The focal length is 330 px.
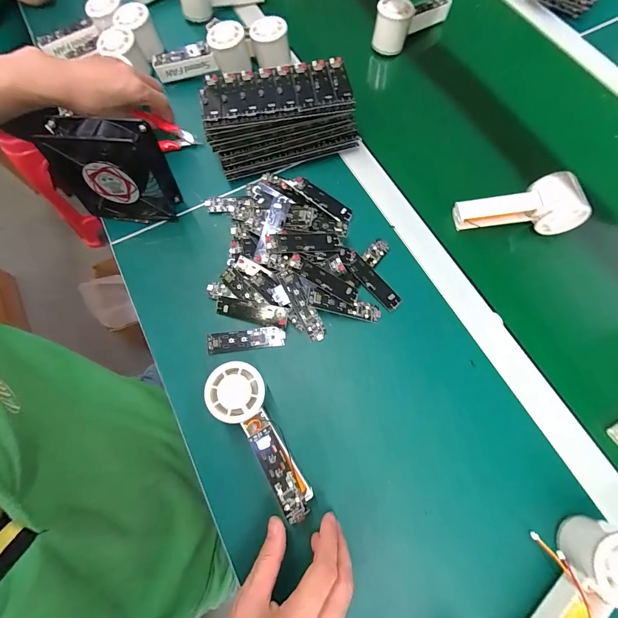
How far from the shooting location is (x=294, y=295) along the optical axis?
389 mm

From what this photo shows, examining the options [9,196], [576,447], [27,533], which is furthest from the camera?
[9,196]

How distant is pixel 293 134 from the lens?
45.8 centimetres

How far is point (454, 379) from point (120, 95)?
536mm

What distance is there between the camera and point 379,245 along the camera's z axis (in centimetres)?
43.4

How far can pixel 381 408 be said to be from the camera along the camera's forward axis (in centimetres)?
41.2

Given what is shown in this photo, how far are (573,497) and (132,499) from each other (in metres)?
0.444

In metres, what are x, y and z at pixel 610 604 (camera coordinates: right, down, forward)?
(0.252, 0.247, 0.274)

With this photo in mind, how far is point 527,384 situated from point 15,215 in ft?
6.842

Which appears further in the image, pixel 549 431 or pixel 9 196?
pixel 9 196

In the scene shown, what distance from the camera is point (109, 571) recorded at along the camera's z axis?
29.6 centimetres

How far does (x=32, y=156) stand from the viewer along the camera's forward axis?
100.4cm

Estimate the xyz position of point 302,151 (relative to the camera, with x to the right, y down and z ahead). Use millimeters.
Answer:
(-10, -227, 473)

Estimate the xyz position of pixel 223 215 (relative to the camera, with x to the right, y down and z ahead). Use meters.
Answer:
(-0.120, -0.131, 0.456)

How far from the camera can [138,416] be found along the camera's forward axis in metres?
0.426

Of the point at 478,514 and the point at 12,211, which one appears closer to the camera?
the point at 478,514

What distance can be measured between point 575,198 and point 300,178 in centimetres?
34.6

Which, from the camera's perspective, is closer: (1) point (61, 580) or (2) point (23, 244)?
(1) point (61, 580)

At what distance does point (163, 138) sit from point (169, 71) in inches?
5.13

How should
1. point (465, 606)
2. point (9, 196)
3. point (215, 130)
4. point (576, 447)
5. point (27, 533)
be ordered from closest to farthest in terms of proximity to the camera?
point (27, 533)
point (465, 606)
point (576, 447)
point (215, 130)
point (9, 196)

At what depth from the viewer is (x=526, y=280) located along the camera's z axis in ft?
1.697

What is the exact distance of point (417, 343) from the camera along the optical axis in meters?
0.404

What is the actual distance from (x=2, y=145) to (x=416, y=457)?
4.443 ft
